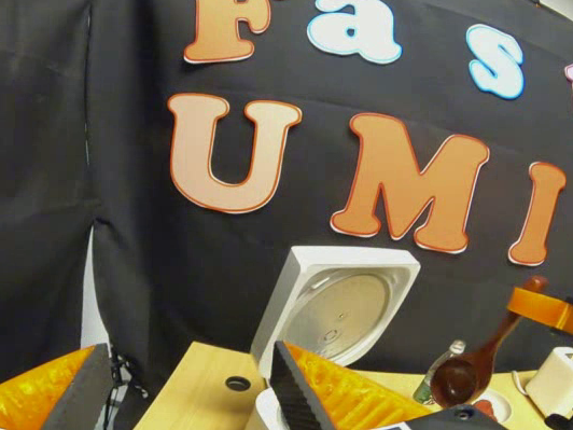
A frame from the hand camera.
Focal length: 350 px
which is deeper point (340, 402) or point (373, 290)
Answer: Point (373, 290)
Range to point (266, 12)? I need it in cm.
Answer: 72.8 centimetres
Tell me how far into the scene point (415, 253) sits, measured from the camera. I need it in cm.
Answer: 77.9 centimetres
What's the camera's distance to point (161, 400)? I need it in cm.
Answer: 54.5 centimetres
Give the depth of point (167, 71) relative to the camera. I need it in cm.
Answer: 76.9 centimetres
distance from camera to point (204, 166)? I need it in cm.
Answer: 79.0 centimetres
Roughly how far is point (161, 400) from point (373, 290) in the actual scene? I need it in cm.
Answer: 45.7 centimetres
